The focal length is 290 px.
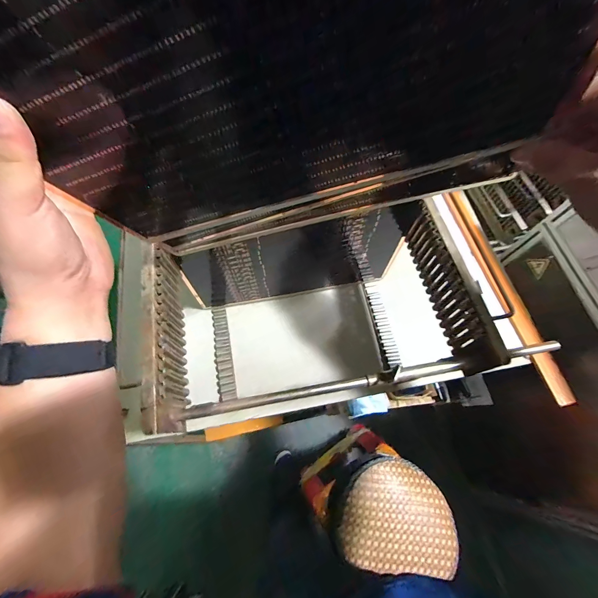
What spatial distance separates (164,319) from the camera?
0.37 meters

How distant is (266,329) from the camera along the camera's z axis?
2.075 ft

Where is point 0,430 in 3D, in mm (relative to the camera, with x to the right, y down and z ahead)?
(-189, 83, 186)

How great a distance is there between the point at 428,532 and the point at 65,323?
2.780ft

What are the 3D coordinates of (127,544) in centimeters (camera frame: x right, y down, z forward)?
(-56.9, 81.2, 97.3)

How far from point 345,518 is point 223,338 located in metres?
0.52

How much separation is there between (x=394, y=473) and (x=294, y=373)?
385 mm

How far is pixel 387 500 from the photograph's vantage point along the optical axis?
704 millimetres

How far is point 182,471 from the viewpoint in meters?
1.14

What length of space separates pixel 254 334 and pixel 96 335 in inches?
16.28

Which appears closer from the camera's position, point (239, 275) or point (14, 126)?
point (14, 126)

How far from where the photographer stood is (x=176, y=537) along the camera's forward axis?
105.2 centimetres

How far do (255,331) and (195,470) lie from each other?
0.86 meters

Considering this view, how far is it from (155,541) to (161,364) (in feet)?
3.54

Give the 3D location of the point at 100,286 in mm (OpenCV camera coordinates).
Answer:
(-160, -10, 237)

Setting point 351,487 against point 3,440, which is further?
point 351,487

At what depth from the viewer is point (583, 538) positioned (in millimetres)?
606

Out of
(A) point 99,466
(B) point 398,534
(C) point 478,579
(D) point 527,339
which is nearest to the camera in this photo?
(A) point 99,466

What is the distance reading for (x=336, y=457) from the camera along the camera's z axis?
1045 millimetres

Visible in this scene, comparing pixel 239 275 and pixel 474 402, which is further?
pixel 474 402

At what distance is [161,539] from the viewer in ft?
3.38

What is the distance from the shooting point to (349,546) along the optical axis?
2.179 feet

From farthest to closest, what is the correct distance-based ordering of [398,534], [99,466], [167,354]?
[398,534], [167,354], [99,466]
